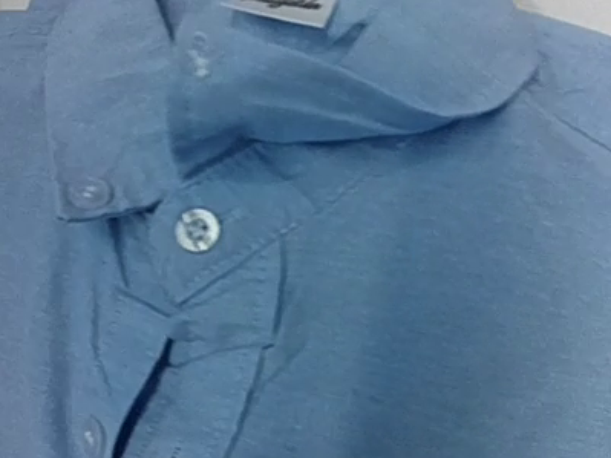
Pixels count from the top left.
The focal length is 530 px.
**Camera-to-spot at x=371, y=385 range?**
Maybe 12.4 cm.

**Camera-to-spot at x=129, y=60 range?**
Maybe 15.0 cm.

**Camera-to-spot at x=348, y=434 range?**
Maybe 12.2 cm.

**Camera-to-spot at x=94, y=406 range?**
Maybe 13.3 cm.

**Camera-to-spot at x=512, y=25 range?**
Maybe 13.4 cm.

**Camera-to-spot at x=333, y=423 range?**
Maybe 12.3 cm.

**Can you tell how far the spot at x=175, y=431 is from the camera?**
Around 12.8 cm.

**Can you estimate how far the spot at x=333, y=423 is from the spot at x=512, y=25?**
It comes to 11.8 cm.

